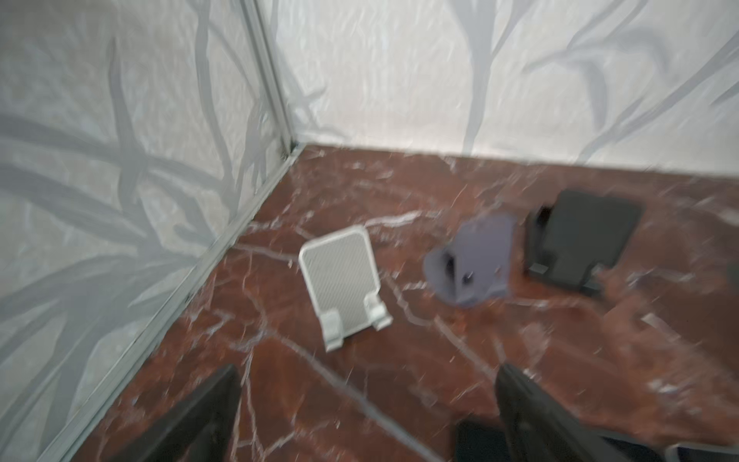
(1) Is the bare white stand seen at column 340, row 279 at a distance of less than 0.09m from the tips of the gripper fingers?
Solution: No
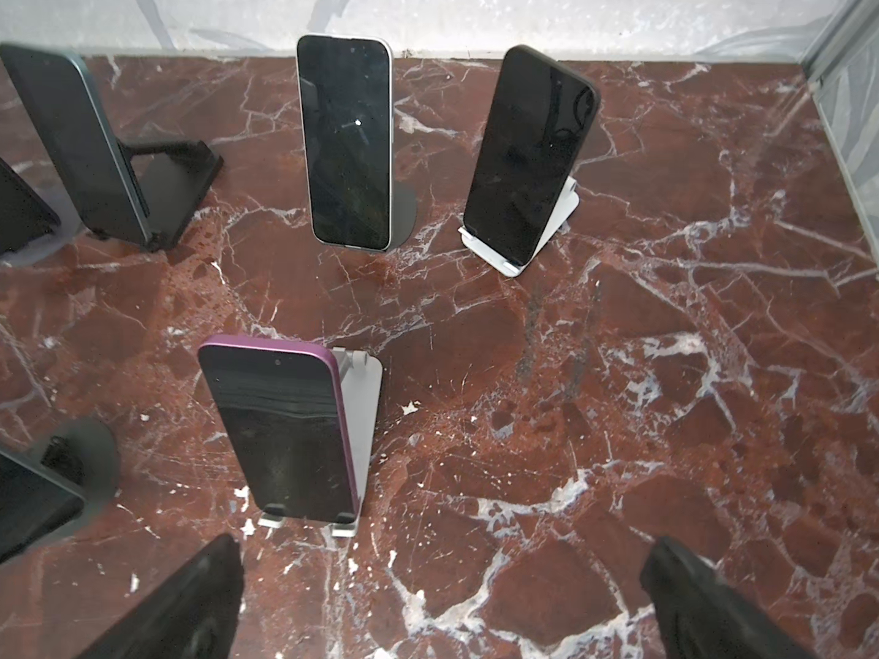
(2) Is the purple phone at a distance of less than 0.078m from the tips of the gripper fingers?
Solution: No
